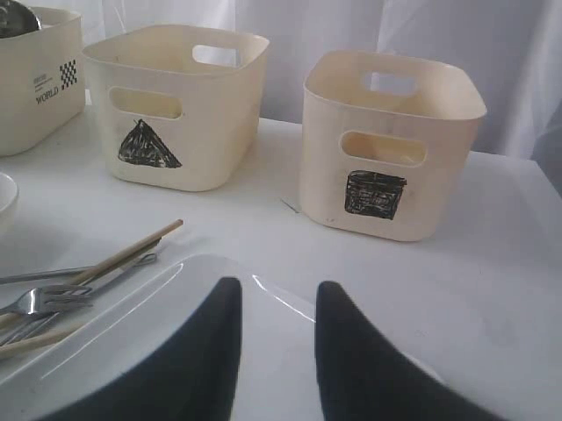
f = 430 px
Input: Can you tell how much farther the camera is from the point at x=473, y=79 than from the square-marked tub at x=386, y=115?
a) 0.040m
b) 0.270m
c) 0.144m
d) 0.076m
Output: b
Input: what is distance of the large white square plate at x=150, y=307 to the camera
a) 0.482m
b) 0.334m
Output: b
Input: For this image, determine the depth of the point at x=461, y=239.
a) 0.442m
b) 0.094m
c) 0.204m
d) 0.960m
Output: a
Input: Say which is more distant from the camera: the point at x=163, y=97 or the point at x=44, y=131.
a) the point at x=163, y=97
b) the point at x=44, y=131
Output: b
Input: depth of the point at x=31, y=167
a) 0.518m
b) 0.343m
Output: a
